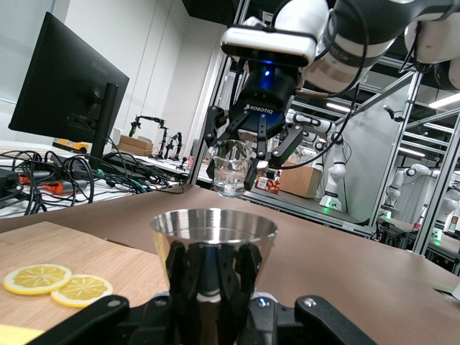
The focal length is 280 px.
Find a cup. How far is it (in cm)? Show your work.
Pixel: (231, 154)
Endpoints: (223, 195), (233, 140)
Apparent span = sqrt((233 - 223)^2 + (195 - 140)^2) = 56 px
Actual span: about 7.6 cm
Distance = focal length * actual span / apparent span = 280 * 7.6 / 56 = 38.0 cm
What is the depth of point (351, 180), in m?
2.690
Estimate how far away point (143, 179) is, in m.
1.118
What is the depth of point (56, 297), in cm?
26.4
